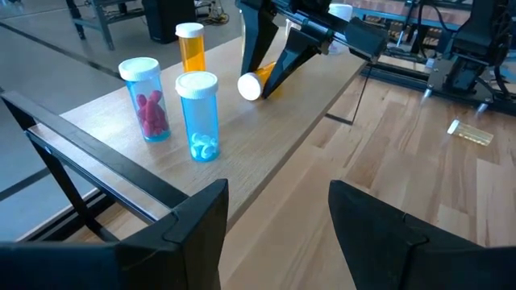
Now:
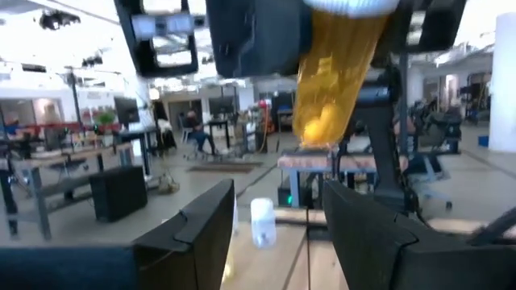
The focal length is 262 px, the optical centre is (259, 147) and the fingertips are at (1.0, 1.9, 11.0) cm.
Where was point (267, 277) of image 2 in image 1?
[328, 73]
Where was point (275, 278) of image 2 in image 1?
[335, 79]
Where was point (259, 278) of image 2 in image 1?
[320, 71]
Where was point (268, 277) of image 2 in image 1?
[329, 73]
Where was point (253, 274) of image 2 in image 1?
[319, 69]
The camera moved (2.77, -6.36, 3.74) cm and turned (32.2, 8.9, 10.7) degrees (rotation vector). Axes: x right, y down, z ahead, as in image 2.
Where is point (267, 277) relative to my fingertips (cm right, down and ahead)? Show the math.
Match in image 1: (328, 73)
Lens distortion: small
With the camera's turn undone = (328, 73) rotated by (-32.2, -8.9, -10.7) degrees = (284, 216)
Disparity in y = 216 - 277 = -61 px
Pixels from centre = 216 - 147 = 69 px
Depth = (focal length · move down - pixels from centre · move ahead) / disparity = (262 · (-6.36) - 69 · 3.74) / (-61) = (-1666.32 - 258.06) / (-61) = -1924.38 / (-61) = 31.5 cm
Right of the camera ≈ 0.9 cm
Down from the camera ≈ 15.8 cm
Offset = (right, down, depth) - fingertips = (0.9, 15.8, 31.5) - (1.0, 1.9, 11.0) = (-0.1, 13.9, 20.5) cm
Between the fingers? no
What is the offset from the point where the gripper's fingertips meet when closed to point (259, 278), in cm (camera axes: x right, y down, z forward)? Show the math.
Match in image 1: (320, 71)
Lens distortion: small
With the camera's turn undone = (320, 71) rotated by (-32.2, -8.9, -10.7) degrees = (276, 216)
Disparity in y = 216 - 278 = -62 px
Pixels from centre = 216 - 147 = 69 px
Depth = (focal length · move down - pixels from centre · move ahead) / disparity = (262 · (-6.36) - 69 · 3.74) / (-62) = (-1666.32 - 258.06) / (-62) = -1924.38 / (-62) = 31.0 cm
Right of the camera ≈ -0.1 cm
Down from the camera ≈ 15.6 cm
Offset = (right, down, depth) - fingertips = (-0.1, 15.6, 31.0) - (1.0, 1.9, 11.0) = (-1.1, 13.7, 20.0) cm
Between the fingers? no
